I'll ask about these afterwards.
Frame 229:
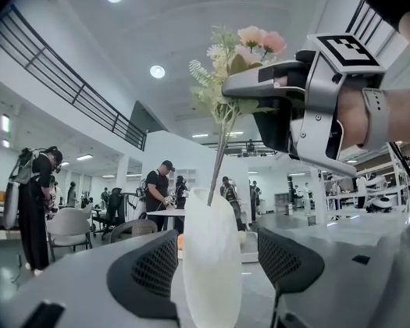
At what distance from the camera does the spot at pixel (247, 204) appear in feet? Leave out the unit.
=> 10.1
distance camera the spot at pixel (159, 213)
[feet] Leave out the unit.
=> 4.3
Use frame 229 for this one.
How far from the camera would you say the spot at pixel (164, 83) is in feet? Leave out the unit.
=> 12.8
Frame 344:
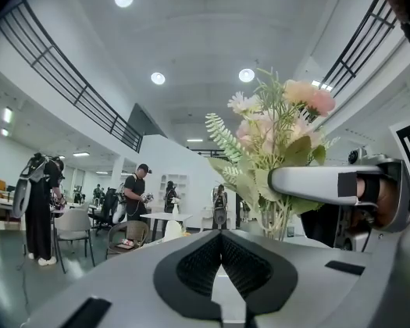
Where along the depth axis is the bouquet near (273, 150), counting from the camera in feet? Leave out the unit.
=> 0.4
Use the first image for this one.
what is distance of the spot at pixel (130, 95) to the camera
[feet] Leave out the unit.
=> 11.7
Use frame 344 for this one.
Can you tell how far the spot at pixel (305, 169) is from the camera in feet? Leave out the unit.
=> 0.3
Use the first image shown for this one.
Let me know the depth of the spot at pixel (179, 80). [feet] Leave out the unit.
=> 12.8
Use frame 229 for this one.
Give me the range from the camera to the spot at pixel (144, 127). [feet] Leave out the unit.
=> 14.1
